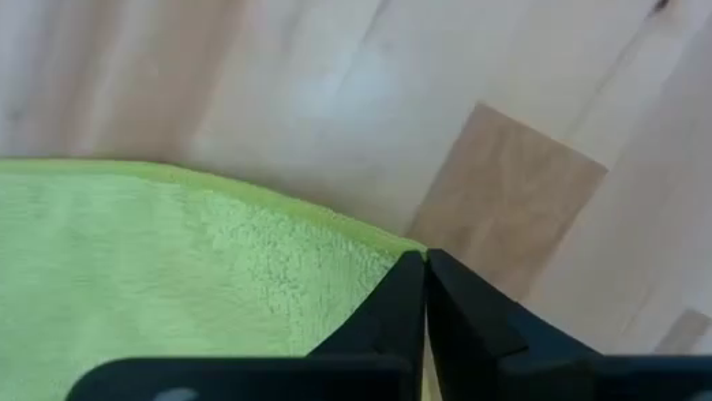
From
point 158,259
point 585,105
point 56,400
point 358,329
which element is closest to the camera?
point 358,329

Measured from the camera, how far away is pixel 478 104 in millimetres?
139

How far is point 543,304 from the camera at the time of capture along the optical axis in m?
0.143

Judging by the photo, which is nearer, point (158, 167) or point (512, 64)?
point (512, 64)

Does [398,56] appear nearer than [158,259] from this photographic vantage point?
Yes

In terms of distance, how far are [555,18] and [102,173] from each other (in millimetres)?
170

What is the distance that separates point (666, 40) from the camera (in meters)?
0.122

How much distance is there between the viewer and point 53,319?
192mm

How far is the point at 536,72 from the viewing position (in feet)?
0.435

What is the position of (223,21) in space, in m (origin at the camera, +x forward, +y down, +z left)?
(0.156, -0.063, 0.047)

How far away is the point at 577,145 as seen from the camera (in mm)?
133

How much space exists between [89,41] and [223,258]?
9.8 centimetres

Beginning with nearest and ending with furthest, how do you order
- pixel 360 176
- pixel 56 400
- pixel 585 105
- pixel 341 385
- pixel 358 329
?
pixel 341 385, pixel 358 329, pixel 585 105, pixel 360 176, pixel 56 400

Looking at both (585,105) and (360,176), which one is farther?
(360,176)

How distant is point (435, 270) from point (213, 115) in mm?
110

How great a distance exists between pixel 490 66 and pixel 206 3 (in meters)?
0.101

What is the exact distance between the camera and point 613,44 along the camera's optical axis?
125 mm

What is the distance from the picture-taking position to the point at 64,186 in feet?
0.591

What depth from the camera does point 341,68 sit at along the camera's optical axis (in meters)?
0.148

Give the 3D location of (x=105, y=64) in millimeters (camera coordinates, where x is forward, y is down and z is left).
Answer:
(172, -52, 95)

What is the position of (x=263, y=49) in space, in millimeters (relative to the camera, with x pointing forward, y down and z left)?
(154, -52, 32)

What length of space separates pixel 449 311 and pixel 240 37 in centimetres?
12.3

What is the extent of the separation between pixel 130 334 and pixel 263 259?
0.228ft
